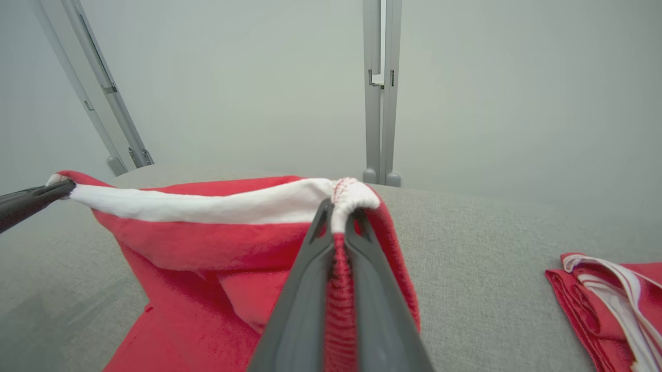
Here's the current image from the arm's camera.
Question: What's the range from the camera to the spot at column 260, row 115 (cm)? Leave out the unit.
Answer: 78.6

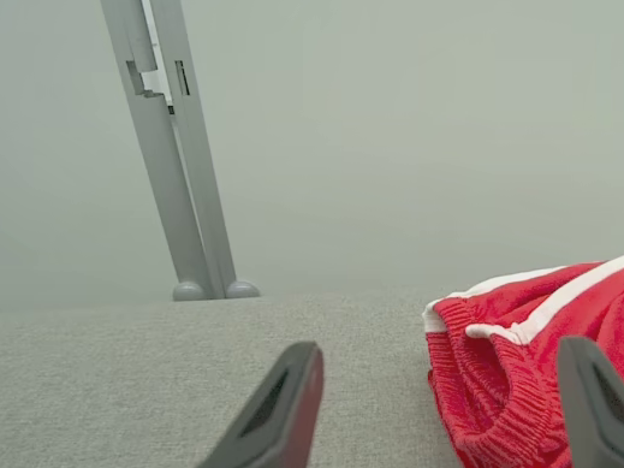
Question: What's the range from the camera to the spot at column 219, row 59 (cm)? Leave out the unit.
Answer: 68.4

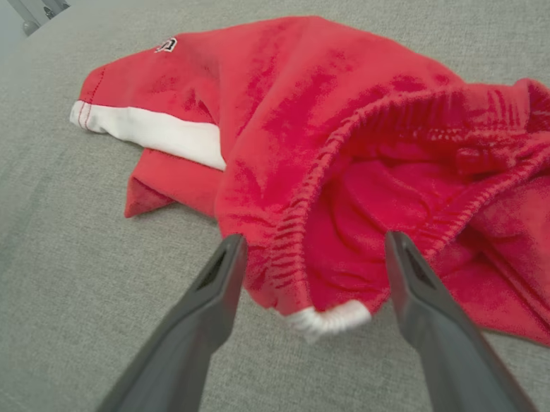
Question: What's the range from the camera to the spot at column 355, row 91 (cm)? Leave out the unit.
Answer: 13.0

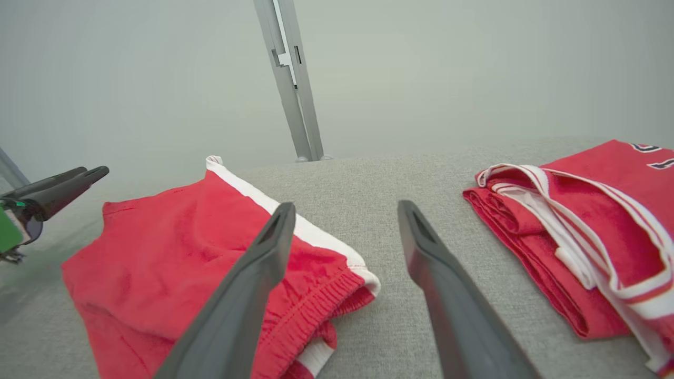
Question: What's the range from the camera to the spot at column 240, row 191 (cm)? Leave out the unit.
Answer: 27.8

